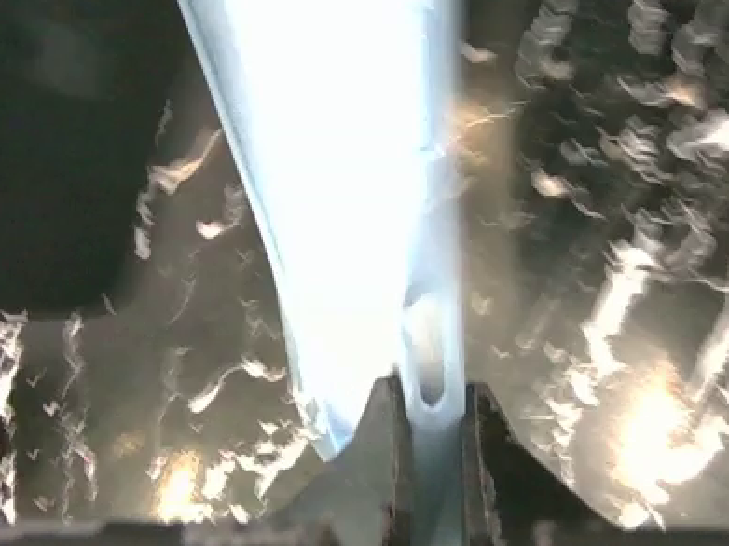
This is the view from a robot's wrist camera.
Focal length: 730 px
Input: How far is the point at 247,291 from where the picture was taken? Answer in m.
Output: 0.294 metres.
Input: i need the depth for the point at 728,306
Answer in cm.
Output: 21.5 centimetres.
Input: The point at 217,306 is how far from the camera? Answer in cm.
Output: 30.2 centimetres.
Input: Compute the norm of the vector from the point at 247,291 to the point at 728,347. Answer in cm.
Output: 17.8 centimetres.
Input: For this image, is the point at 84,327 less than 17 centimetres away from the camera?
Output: No.
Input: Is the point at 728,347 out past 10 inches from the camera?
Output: No.
